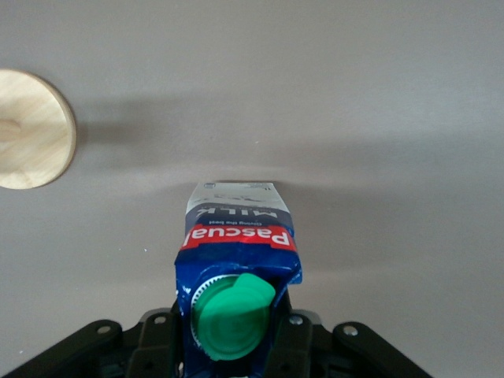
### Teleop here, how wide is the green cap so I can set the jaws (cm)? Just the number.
3.1

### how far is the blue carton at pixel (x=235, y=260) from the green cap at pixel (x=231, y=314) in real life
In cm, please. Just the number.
2.1

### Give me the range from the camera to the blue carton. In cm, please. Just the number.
12.0

